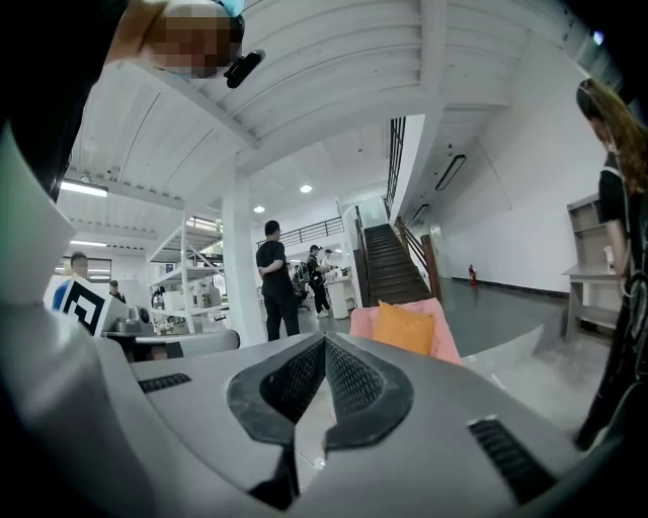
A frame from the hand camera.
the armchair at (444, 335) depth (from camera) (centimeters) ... 69.6
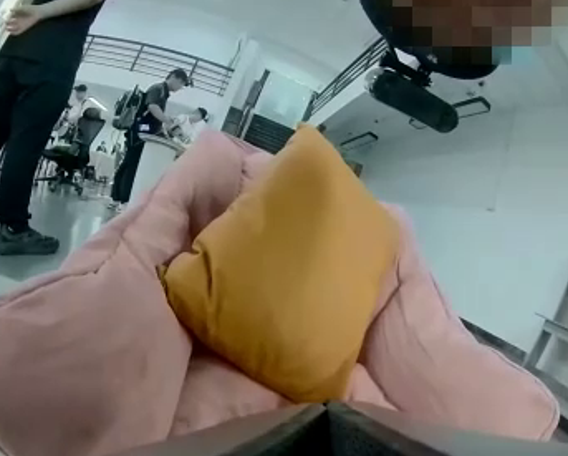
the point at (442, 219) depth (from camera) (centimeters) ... 274.2
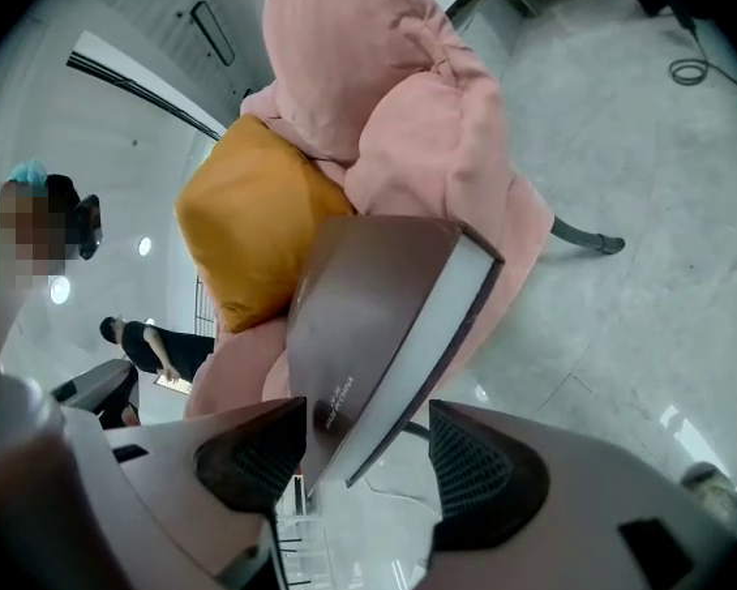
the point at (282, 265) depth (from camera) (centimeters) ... 33.7
